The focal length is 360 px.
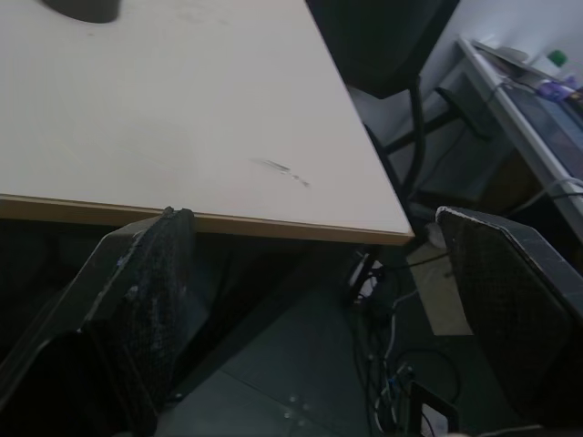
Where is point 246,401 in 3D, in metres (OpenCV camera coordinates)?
(-0.119, 0.478, 0.935)

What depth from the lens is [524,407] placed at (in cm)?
6.7

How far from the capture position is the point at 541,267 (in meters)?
0.07

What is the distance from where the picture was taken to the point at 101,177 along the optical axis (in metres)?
0.20

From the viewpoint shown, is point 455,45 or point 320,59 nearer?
point 320,59

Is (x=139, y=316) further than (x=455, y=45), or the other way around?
(x=455, y=45)

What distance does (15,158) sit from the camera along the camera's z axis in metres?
0.18

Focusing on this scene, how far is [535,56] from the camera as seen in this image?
38.97 inches

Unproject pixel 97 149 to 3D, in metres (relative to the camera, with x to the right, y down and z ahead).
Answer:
(-0.115, -0.041, 0.210)

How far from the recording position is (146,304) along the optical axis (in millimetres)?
67

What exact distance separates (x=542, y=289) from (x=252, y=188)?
206mm

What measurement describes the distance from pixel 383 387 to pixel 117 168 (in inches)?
46.25

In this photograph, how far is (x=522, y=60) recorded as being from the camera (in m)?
0.98

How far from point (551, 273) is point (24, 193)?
0.21 meters

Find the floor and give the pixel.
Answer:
(300, 365)

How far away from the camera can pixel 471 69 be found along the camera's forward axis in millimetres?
970

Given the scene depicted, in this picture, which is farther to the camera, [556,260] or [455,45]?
[455,45]

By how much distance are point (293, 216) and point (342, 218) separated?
44mm
